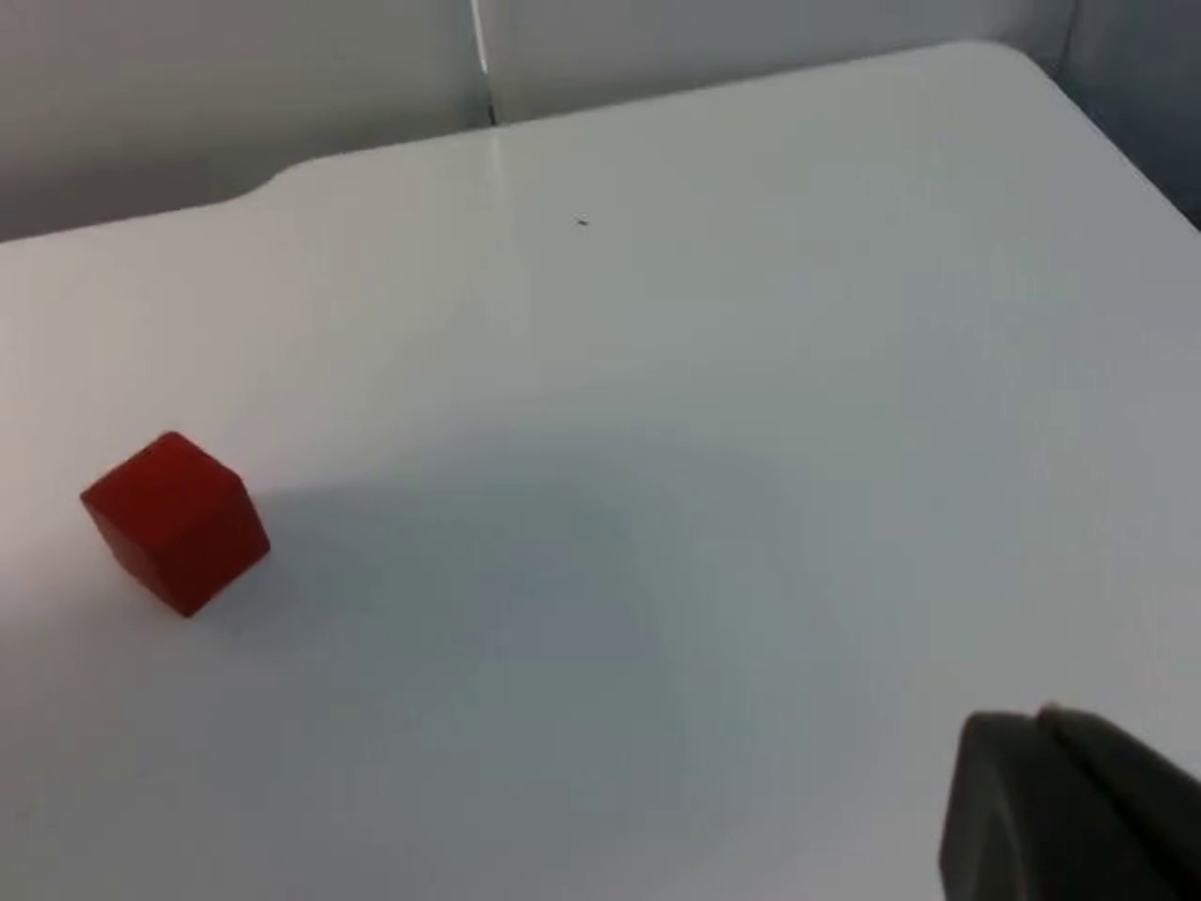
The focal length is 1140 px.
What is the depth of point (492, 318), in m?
0.614
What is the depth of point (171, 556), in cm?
47.3
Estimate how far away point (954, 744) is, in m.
0.443
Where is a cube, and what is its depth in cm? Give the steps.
Location: (179, 524)
Edges: (130, 459), (230, 583)
Size in pixels = sqrt((230 - 130)**2 + (583 - 459)**2) = 159 px
Physical size ~ 6.8 cm
Depth = focal length * physical size / size in pixels = 1140 * 6.8 / 159 = 48.8 cm
